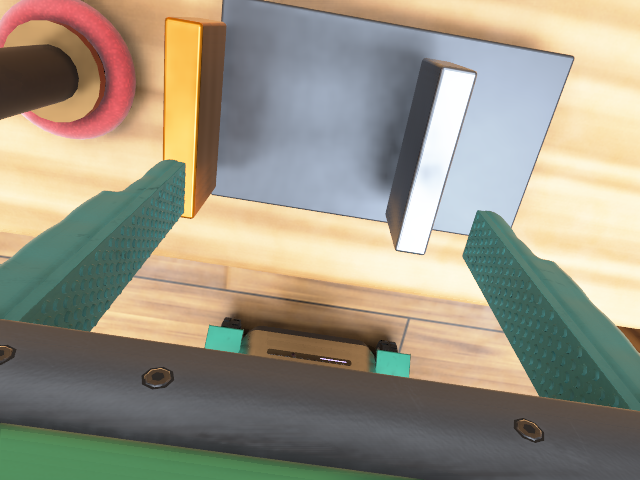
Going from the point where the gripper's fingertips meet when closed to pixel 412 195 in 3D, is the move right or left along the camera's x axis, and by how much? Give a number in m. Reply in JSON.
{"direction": "right", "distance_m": 0.045}

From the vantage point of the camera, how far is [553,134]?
1.134 feet

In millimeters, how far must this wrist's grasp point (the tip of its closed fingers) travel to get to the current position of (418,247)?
74

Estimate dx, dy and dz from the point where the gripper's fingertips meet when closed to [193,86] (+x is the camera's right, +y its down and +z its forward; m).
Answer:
(-0.066, -0.062, 0.017)

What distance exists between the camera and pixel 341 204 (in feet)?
1.087

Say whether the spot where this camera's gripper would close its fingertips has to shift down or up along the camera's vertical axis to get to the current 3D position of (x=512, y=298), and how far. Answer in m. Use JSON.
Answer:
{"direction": "down", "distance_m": 0.033}

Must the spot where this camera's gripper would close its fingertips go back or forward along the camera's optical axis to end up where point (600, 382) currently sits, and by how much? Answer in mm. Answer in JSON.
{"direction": "back", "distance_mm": 98}

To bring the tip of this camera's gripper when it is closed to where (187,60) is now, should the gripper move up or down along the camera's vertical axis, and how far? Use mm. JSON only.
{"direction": "up", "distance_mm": 72}

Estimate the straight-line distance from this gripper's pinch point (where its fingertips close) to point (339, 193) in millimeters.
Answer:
122

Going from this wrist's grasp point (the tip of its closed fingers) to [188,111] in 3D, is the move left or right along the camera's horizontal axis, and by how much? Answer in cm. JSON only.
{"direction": "left", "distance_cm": 6.9}

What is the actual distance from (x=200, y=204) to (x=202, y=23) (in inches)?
3.78

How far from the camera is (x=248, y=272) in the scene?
4.114ft

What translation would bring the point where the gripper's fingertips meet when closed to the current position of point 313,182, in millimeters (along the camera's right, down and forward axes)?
(-9, -27, 117)

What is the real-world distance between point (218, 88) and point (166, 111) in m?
0.046

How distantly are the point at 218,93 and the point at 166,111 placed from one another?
46 millimetres

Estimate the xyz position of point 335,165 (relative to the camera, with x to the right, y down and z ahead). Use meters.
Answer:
(0.011, -0.051, 0.319)

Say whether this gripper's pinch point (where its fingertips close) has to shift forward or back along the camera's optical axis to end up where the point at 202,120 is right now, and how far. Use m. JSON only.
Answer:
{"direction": "forward", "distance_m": 0.032}

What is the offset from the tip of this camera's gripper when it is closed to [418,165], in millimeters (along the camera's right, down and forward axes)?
(47, -25, 31)

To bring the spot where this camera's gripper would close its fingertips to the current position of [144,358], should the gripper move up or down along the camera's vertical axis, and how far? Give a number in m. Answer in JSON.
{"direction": "down", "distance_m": 0.032}

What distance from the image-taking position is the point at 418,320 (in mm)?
1306
